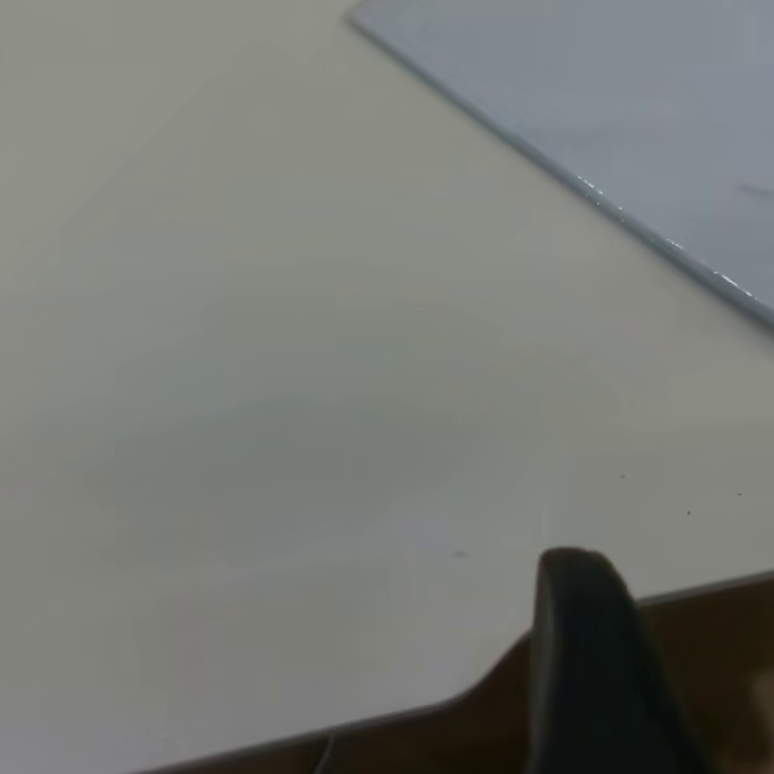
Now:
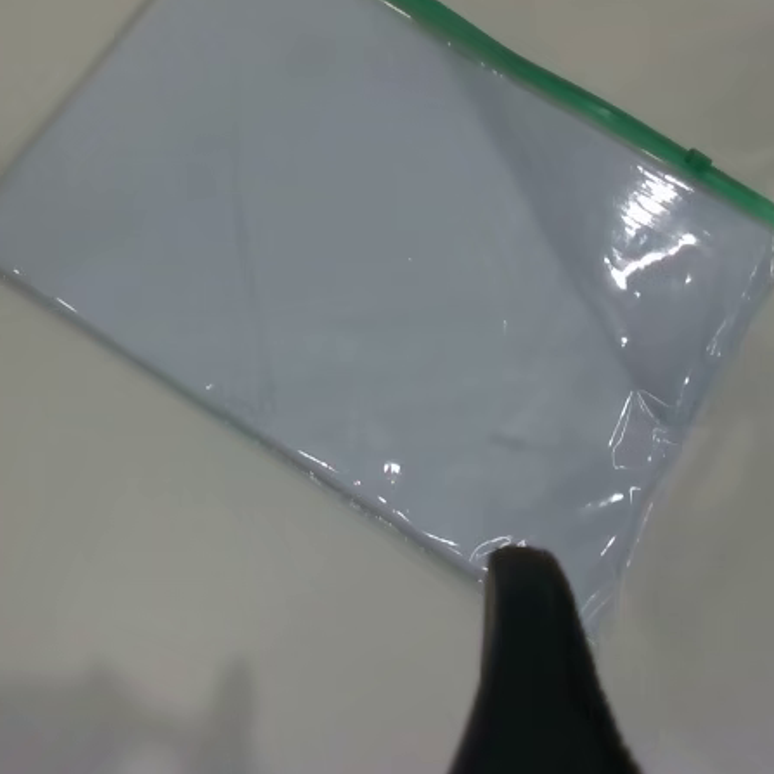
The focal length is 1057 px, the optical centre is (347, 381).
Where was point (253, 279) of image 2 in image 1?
[560, 59]
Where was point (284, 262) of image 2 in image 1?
[588, 50]
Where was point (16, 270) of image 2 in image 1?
[386, 37]
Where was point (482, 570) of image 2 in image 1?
[723, 286]
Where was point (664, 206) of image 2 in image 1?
out of view
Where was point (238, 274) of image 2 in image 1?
[549, 55]
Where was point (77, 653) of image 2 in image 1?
[382, 279]
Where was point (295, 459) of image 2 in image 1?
[572, 183]
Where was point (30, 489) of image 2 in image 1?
[369, 171]
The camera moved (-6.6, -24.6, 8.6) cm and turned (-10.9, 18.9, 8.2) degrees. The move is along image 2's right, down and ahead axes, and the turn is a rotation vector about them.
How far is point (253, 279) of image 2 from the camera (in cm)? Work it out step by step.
In image 1: (560, 59)
Lens distortion: small
Corrected for the turn = (560, 59) rotated by (10.9, -18.9, -8.2) degrees = (143, -180)
Parallax in y = -180 - 279 = -459 px
Pixels from centre = -180 - 381 = -561 px
Depth = (focal length * move down - pixels from centre * move ahead) / parallax = (1057 * (-24.6) - (-561) * 8.6) / (-459) = (-26002.2 - (-4824.6)) / (-459) = -21177.6 / (-459) = 46.1 cm
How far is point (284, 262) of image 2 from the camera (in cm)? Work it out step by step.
In image 1: (588, 50)
Lens distortion: small
Corrected for the turn = (588, 50) rotated by (10.9, -18.9, -8.2) degrees = (172, -191)
Parallax in y = -191 - 262 = -453 px
Pixels from centre = -191 - 381 = -572 px
Depth = (focal length * move down - pixels from centre * move ahead) / parallax = (1057 * (-24.6) - (-572) * 8.6) / (-453) = (-26002.2 - (-4919.2)) / (-453) = -21083 / (-453) = 46.5 cm
